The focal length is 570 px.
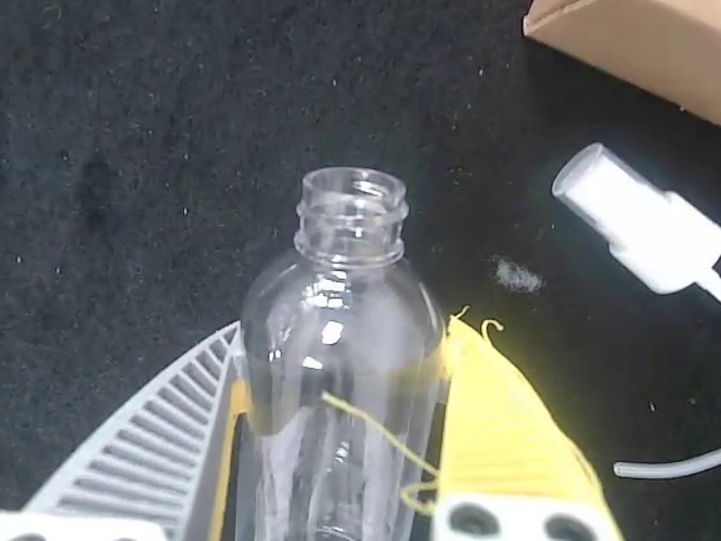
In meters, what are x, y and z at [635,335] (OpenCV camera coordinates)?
(0.081, 0.019, 0.173)

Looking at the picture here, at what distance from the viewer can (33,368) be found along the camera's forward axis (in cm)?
16.5

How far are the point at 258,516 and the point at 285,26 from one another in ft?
0.398

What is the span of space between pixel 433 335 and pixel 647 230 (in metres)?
0.074

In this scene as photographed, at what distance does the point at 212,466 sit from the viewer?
0.302 ft

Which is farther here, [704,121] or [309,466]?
[704,121]

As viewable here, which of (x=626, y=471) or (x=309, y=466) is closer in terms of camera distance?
(x=309, y=466)

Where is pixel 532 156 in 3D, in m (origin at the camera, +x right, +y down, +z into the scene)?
(0.048, -0.032, 0.161)

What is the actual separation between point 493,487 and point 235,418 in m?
0.049

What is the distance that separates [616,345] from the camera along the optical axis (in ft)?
0.569

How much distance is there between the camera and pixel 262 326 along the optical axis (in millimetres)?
114

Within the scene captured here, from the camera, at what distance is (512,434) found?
0.321ft

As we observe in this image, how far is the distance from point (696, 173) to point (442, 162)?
0.071 meters

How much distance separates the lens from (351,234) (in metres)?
0.110

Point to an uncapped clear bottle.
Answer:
(340, 392)

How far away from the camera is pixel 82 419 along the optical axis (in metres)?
0.169

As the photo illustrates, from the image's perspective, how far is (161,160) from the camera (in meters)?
0.156
